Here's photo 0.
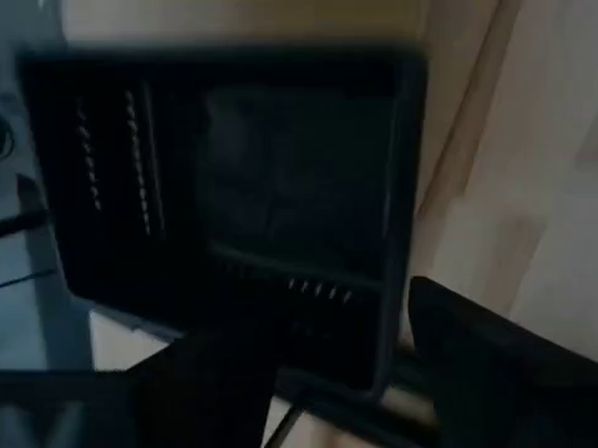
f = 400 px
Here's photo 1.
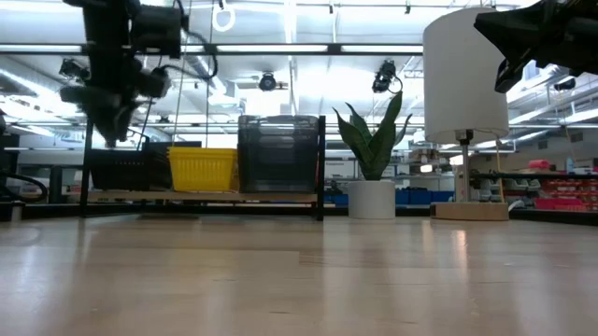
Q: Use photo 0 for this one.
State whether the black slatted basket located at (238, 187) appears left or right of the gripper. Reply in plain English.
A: I'm going with left.
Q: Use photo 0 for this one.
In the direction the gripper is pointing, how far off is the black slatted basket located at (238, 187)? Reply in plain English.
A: About 138 millimeters.
